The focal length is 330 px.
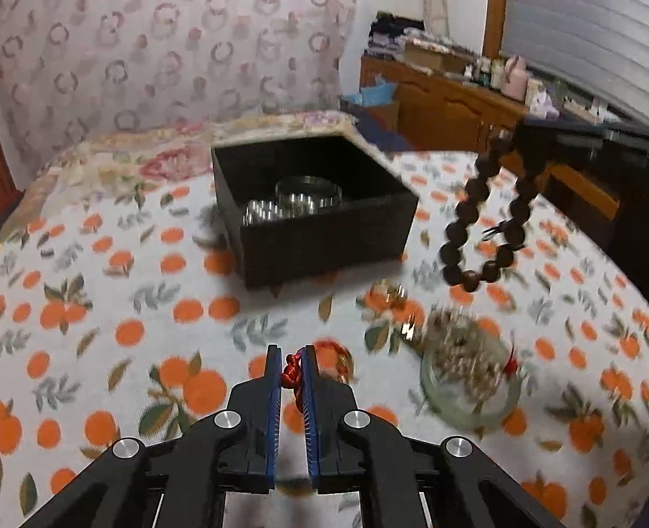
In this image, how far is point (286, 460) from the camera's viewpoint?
5.47 inches

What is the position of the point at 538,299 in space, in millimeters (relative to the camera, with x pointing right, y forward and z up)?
(189, 243, -28)

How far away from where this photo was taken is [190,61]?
156.0cm

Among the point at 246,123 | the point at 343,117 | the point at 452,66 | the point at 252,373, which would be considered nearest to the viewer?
the point at 252,373

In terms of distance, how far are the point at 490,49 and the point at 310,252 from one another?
209.2 cm

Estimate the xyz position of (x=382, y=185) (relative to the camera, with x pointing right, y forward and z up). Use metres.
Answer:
(0.048, 0.262, 0.064)

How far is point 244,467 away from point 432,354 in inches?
6.10

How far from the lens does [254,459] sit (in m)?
0.067

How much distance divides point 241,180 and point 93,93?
189.6cm

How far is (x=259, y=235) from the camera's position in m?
0.189

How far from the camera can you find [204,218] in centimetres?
27.6

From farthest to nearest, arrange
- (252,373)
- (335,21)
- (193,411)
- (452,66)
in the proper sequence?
1. (335,21)
2. (452,66)
3. (252,373)
4. (193,411)

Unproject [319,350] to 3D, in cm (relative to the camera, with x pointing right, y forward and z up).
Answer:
(-0.2, 19.1, -5.1)

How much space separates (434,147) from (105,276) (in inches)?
70.71

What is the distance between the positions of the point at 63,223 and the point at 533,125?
39.0 centimetres

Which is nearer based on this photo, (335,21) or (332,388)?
(332,388)

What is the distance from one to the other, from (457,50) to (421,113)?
446 millimetres

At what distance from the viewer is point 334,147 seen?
30.8 centimetres

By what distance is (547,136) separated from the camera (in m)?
0.115

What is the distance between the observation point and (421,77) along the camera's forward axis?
1.602m

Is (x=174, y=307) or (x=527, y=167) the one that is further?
(x=174, y=307)

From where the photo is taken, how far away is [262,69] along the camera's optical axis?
1790 mm

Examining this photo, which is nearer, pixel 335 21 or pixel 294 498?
pixel 294 498
